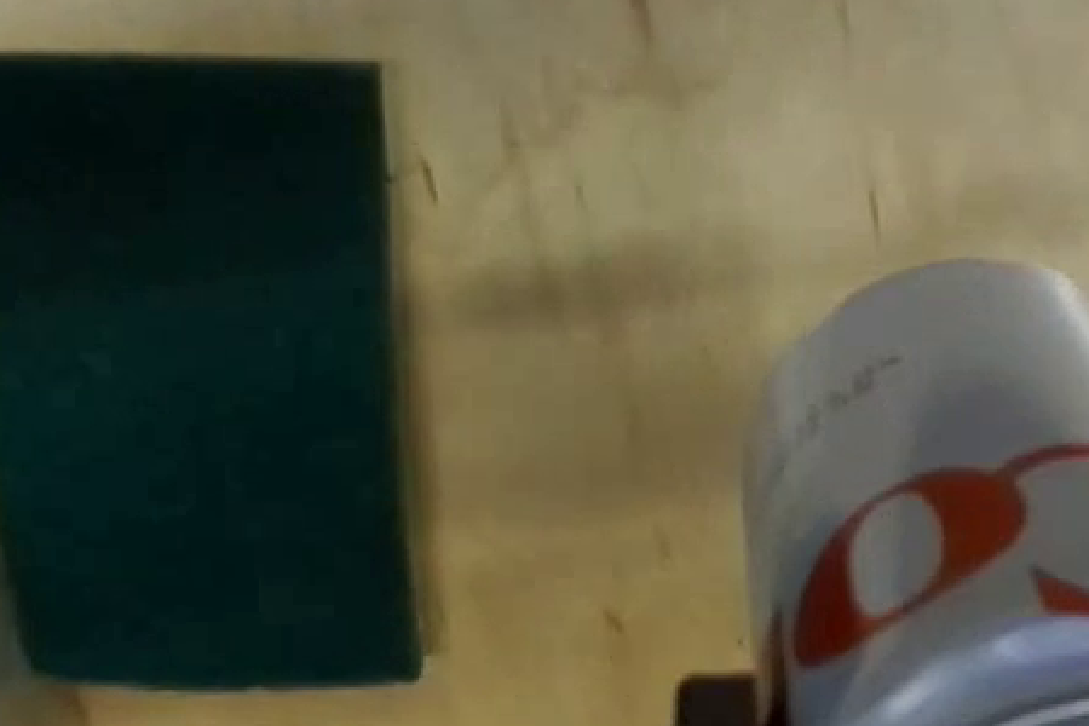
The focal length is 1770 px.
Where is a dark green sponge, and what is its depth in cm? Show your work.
Location: (163, 182)
Opposite edges: (153, 59), (198, 689)
Span in pixels = sqrt((198 - 153)^2 + (689 - 59)^2) = 632 px
True span: about 11.1 cm
Depth = focal length * true span / span in pixels = 1770 * 11.1 / 632 = 31.1 cm
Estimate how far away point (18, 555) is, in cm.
31.7
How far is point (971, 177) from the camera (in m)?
0.30
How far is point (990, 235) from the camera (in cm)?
30.9
